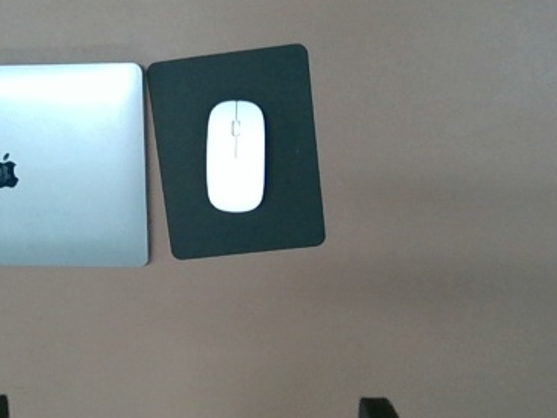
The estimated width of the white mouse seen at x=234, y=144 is 2.3 inches.
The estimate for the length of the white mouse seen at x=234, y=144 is 4.4 inches.
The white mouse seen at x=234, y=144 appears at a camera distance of 23.7 inches.
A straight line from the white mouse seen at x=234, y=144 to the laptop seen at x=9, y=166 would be 9.4 inches long.
